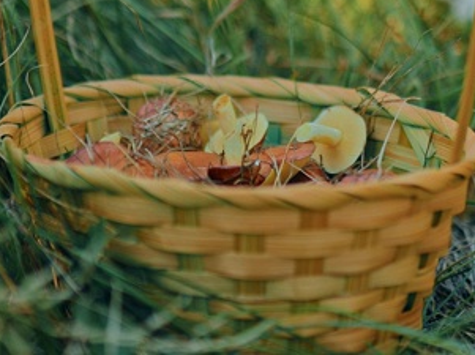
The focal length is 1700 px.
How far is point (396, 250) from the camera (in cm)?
74.6
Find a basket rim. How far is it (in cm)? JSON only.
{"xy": [226, 193], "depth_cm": 70.8}
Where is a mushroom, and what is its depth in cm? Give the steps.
Location: (335, 138)
Edges: (294, 138), (366, 138)
Size in pixels = 366 - 294 = 72 px
Physical size ≈ 3.6 cm
Distance = focal length × physical size / size in pixels = 1700 × 3.6 / 72 = 85.0 cm
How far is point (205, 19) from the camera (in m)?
1.077
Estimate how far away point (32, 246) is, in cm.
77.5
